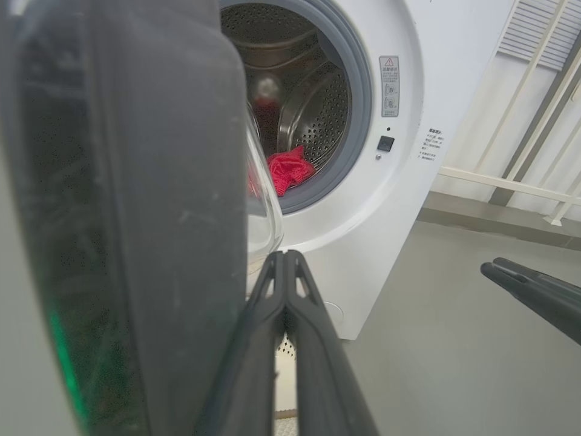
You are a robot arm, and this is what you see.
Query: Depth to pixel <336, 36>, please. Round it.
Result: About 38 cm
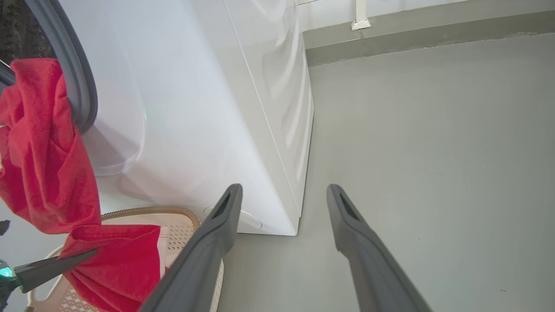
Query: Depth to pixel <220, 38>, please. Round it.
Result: About 18 cm
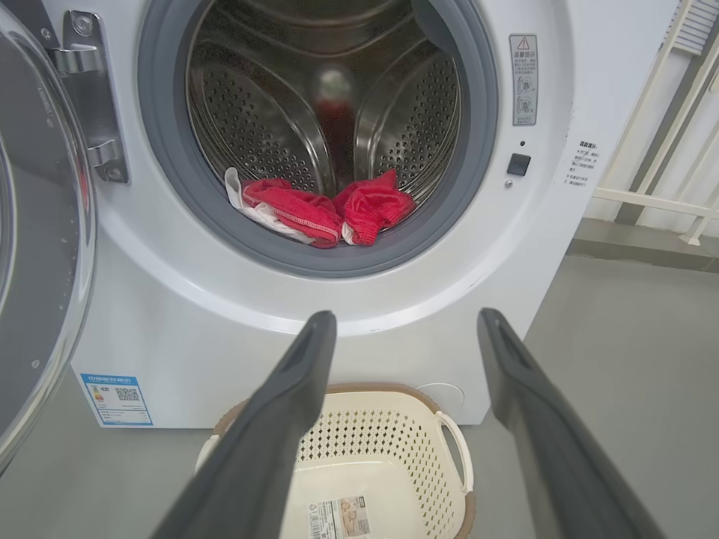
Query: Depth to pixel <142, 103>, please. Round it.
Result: About 34 cm
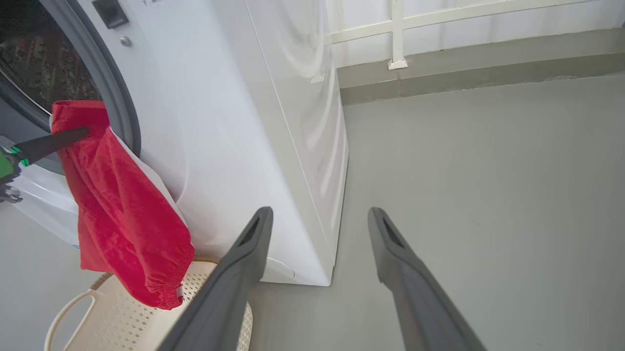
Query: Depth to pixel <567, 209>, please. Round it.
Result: About 46 cm
